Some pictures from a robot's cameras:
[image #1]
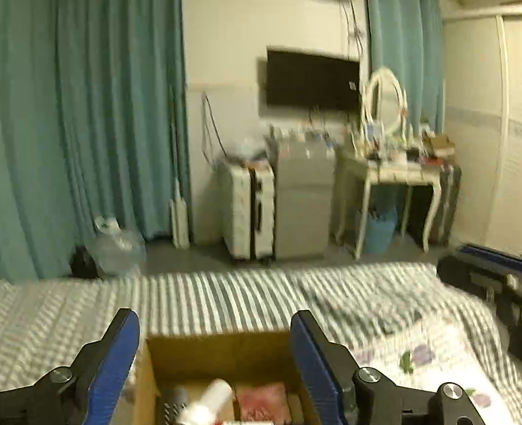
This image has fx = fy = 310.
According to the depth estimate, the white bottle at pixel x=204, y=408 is 0.3 metres from the camera.
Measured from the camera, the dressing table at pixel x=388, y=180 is 2.0 metres away.
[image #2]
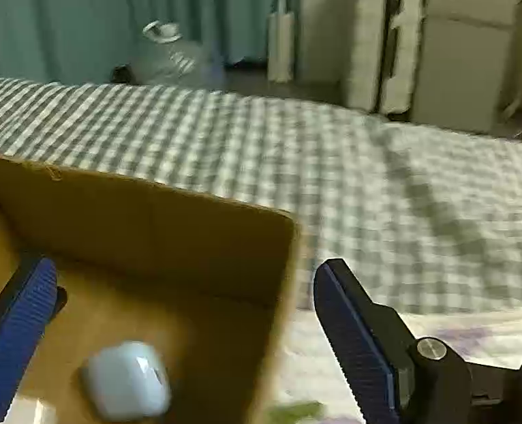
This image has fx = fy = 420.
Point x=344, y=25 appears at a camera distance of 1.8 metres.
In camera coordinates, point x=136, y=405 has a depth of 0.2 metres.
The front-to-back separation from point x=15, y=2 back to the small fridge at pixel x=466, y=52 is 0.3 metres.
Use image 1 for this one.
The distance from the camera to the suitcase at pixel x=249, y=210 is 1.9 metres.
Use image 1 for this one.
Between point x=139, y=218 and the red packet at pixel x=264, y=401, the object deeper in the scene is point x=139, y=218.
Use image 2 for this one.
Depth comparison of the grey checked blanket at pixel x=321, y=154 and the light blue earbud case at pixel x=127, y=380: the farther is the grey checked blanket.
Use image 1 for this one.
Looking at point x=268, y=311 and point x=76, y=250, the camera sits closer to point x=268, y=311.
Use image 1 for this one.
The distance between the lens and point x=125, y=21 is 1.8 metres.
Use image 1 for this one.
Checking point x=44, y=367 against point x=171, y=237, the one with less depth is point x=44, y=367.
